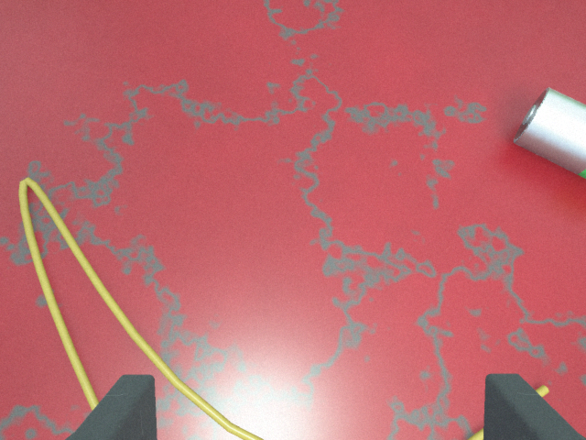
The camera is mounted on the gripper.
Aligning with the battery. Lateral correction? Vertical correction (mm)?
125 to the right / 77 up
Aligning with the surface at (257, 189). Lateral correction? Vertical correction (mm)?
28 to the left / 48 up
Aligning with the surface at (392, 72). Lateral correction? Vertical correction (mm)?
50 to the right / 115 up
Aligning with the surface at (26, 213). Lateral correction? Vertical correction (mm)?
141 to the left / 37 up
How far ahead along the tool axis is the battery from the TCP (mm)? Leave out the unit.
141
